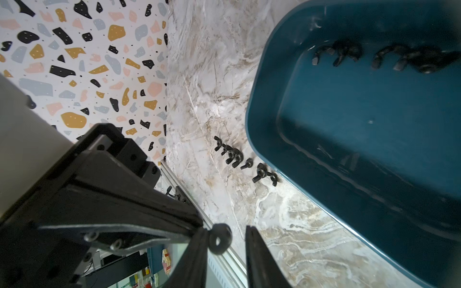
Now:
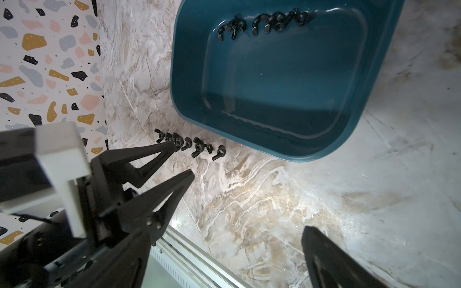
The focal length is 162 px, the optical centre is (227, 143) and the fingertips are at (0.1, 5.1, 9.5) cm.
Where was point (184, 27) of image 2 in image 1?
[278, 44]
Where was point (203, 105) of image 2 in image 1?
[279, 138]
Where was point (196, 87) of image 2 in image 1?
[272, 113]
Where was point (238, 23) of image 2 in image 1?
[350, 48]
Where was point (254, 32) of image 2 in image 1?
[376, 64]
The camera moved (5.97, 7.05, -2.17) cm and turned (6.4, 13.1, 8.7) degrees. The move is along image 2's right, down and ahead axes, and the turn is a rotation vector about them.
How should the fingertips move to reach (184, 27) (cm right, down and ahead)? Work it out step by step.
Same point in image 1: (278, 44)
Lens distortion: small
Corrected for the turn = (278, 44) rotated by (-6.4, -13.1, -8.7) degrees = (225, 67)
Shift in x = 225 - 184 = 41 px
Pixels from centre = 225 - 227 = -2 px
Depth = (focal length · move right - pixels from centre · move ahead) / shift = (162 · 5.97 - (-2) · (-2.17)) / 41 = (967.14 - 4.34) / 41 = 962.8 / 41 = 23.5 cm
Right of the camera ≈ -6.2 cm
Down from the camera ≈ -15.7 cm
Offset = (right, down, depth) - fingertips = (-6.2, -15.7, 23.5) - (0.1, 5.1, 9.5) = (-6.3, -20.8, 14.0) cm
Would closing now pinch that exact spot? no
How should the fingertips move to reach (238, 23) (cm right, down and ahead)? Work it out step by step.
Same point in image 1: (350, 48)
Lens distortion: small
Corrected for the turn = (350, 48) rotated by (-6.4, -13.1, -8.7) degrees = (284, 68)
Shift in x = 284 - 238 = 46 px
Pixels from centre = 284 - 227 = 57 px
Depth = (focal length · move right - pixels from centre · move ahead) / shift = (162 · 5.97 - 57 · (-2.17)) / 46 = (967.14 - (-123.69)) / 46 = 1090.83 / 46 = 23.7 cm
Right of the camera ≈ 1.7 cm
Down from the camera ≈ -16.4 cm
Offset = (right, down, depth) - fingertips = (1.7, -16.4, 23.7) - (0.1, 5.1, 9.5) = (1.6, -21.5, 14.2) cm
Would closing now pinch that exact spot? no
